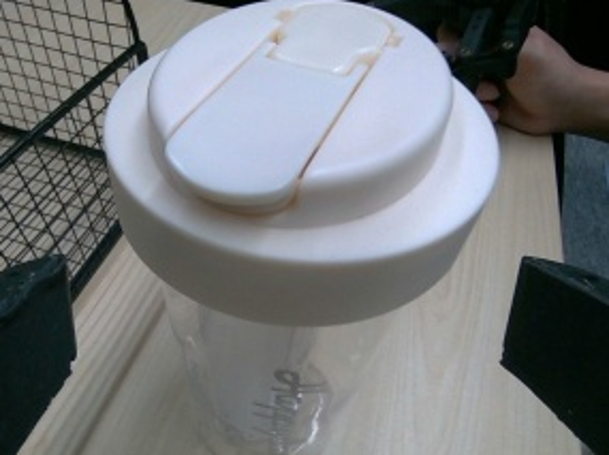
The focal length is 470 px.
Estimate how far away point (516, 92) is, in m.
0.345
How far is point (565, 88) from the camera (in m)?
0.331
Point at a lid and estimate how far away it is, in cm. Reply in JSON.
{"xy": [302, 152], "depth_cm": 7.8}
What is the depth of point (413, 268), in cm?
8.4
